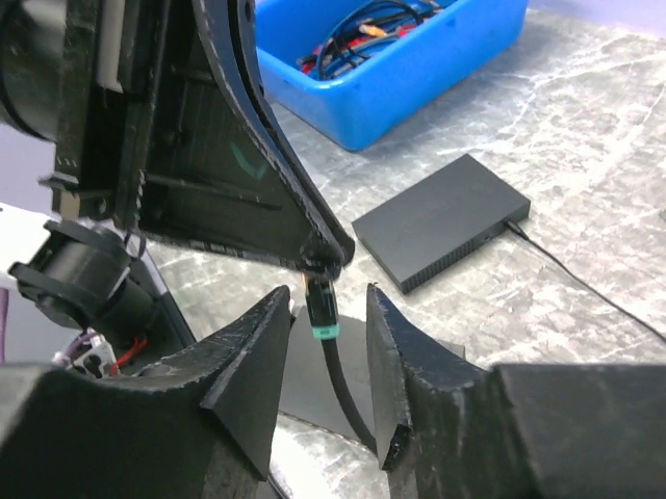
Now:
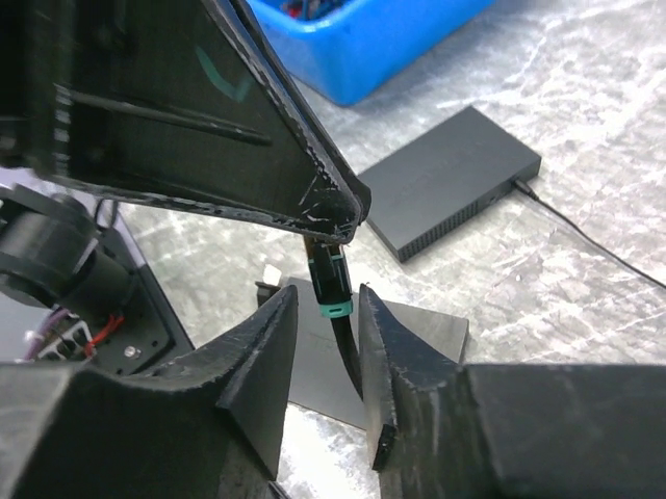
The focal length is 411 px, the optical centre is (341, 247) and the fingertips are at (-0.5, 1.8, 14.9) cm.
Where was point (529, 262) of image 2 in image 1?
[520, 295]
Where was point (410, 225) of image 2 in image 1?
[412, 260]
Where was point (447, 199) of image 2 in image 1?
[446, 237]
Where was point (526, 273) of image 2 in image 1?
[517, 306]
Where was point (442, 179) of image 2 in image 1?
[441, 219]
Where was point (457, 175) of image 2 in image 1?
[455, 216]
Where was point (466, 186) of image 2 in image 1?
[463, 226]
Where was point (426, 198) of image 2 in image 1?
[426, 235]
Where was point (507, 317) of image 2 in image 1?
[500, 345]
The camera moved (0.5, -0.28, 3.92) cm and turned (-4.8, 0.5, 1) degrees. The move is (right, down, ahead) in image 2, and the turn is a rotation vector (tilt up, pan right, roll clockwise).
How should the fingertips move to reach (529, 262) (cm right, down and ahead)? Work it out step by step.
Match in image 1: (520, 295)
Lens distortion: small
Without the rotation = (520, 295) rotated by (4.8, -0.5, -1) degrees = (515, 257)
Parallax in x = 515 - 529 = -14 px
Pixels from centre = 515 - 341 = 174 px
Depth = (focal length * move right - pixels from centre * move ahead) / parallax = (411 * 0.5 - 174 * 3.92) / (-14) = (205.5 - 682.08) / (-14) = -476.58 / (-14) = 34.0 cm
Right of the camera ~ 15.7 cm
Down from the camera ~ 1.3 cm
From the fingertips = (right, down, depth) - fingertips = (15.7, 1.3, 34.0) - (-0.5, 1.8, 14.9) = (16.2, -0.5, 19.1) cm
Is that point where the fingertips would close? no
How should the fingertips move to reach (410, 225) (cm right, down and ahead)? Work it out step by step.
Match in image 1: (412, 260)
Lens distortion: small
Without the rotation = (412, 260) rotated by (4.8, -0.5, -1) degrees = (408, 224)
Parallax in x = 408 - 410 = -2 px, too small to triangulate
Estimated depth ~ 36.3 cm
Right of the camera = (x - centre x) * depth / focal length = (410 - 341) * 36.3 / 411 = 6.1 cm
Down from the camera = (y - centre y) * depth / focal length = (225 - 247) * 36.3 / 411 = -1.9 cm
From the fingertips = (right, down, depth) - fingertips = (6.1, -1.9, 36.3) - (-0.5, 1.8, 14.9) = (6.6, -3.7, 21.4) cm
Is that point where the fingertips would close? no
